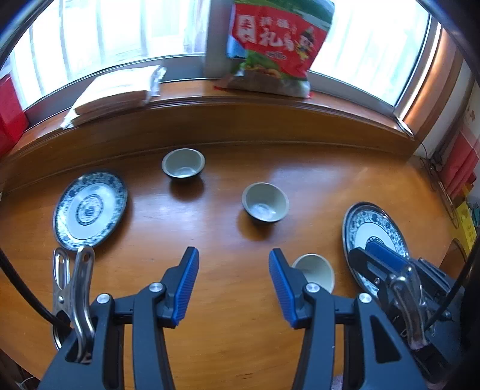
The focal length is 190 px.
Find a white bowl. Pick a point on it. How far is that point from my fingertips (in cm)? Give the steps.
Where the fingertips would meet: pixel (235, 252), depth: about 13.1 cm
White bowl: pixel (264, 201), depth: about 23.9 cm
Forward = object depth - fingertip depth = 23.9 - 13.1 = 10.8 cm
Right of the fingertips: about 3.7 cm
Down from the fingertips: about -3.9 cm
Straight-line distance = sqrt(forward^2 + right^2 + down^2) = sqrt(10.8^2 + 3.7^2 + (-3.9)^2) = 12.1 cm
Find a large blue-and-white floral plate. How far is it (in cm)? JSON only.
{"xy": [90, 207], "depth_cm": 21.0}
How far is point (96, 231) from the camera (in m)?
0.192
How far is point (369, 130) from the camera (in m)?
0.337
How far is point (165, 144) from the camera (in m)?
0.278
